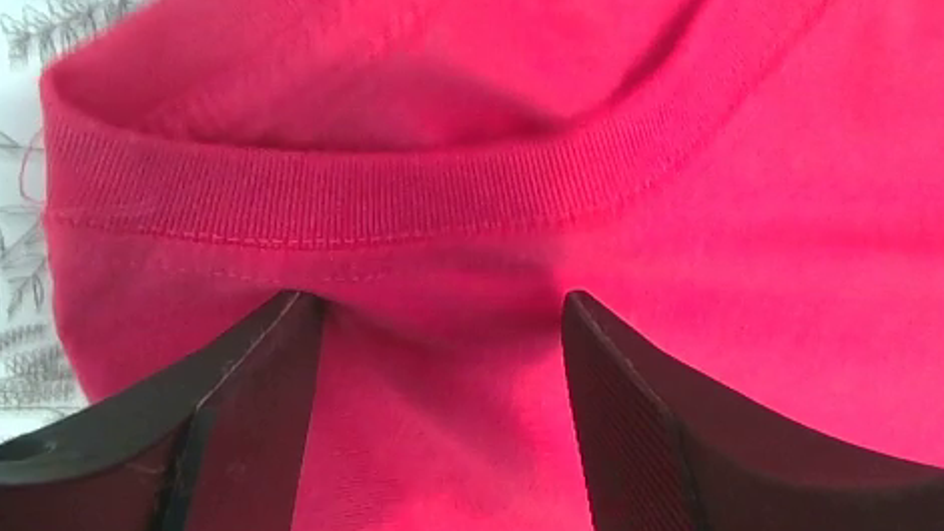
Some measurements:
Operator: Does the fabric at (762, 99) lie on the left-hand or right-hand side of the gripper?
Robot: For the fabric at (762, 99), it's right.
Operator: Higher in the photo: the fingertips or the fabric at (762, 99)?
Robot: In the photo, the fabric at (762, 99) appears higher than the fingertips.
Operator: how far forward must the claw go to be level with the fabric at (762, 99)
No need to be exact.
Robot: 3 centimetres.
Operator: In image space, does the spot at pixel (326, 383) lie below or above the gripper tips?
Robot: The spot at pixel (326, 383) appears below the gripper tips in the frame.
